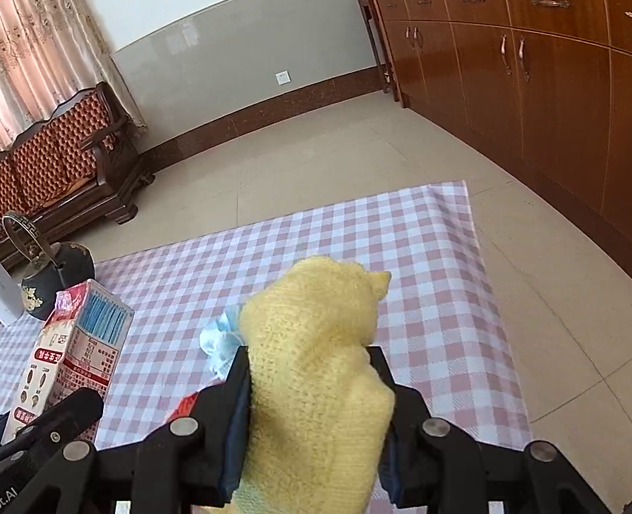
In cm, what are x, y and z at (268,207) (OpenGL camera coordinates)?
(-20.4, 20.9, -154.2)

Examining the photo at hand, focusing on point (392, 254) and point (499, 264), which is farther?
point (499, 264)

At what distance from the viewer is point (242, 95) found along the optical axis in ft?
7.82

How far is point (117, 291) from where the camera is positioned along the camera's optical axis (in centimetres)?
49.9

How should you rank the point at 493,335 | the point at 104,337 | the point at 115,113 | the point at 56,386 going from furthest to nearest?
the point at 115,113 → the point at 493,335 → the point at 104,337 → the point at 56,386

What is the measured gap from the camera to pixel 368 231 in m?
0.42

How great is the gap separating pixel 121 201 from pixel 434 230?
2.05 meters

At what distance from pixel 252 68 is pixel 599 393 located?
255.9cm

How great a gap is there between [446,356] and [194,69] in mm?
2568

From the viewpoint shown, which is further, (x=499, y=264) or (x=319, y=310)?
(x=499, y=264)

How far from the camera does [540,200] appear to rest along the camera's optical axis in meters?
1.05

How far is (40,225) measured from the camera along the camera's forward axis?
190.9 centimetres

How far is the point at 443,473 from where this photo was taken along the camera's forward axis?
2.37 inches

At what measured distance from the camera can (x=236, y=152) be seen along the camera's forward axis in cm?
230.1

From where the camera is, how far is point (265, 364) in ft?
0.31

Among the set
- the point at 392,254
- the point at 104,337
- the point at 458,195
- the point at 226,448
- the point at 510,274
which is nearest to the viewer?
the point at 226,448

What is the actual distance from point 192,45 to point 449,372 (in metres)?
2.58

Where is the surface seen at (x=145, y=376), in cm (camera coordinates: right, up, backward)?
(-17.9, -12.6, -34.3)

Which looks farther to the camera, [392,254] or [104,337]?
[392,254]

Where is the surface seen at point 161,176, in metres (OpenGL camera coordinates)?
(-1.114, 0.585, -2.448)

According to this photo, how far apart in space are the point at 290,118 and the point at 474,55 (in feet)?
5.45

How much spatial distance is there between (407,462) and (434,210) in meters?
0.37

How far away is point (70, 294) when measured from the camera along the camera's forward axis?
172mm
